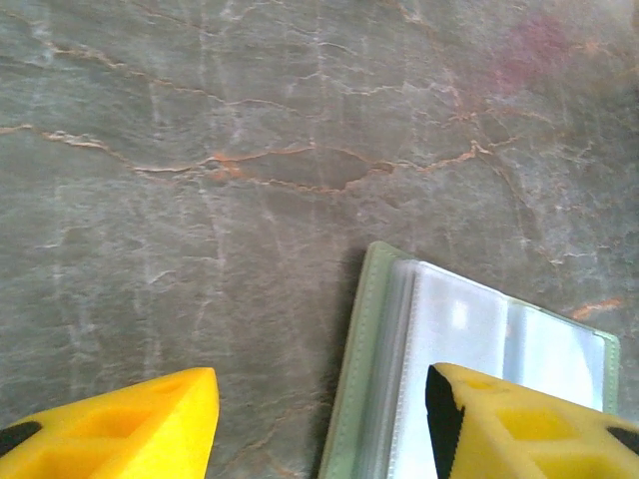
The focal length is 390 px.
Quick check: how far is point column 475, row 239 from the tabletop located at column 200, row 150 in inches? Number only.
5
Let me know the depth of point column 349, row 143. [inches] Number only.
6
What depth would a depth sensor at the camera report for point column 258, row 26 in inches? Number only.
6
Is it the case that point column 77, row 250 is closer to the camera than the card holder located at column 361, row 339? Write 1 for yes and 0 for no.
1
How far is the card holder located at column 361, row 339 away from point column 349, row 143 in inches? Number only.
3
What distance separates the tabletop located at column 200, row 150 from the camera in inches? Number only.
5
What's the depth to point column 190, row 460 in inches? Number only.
3
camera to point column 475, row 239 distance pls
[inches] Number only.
7
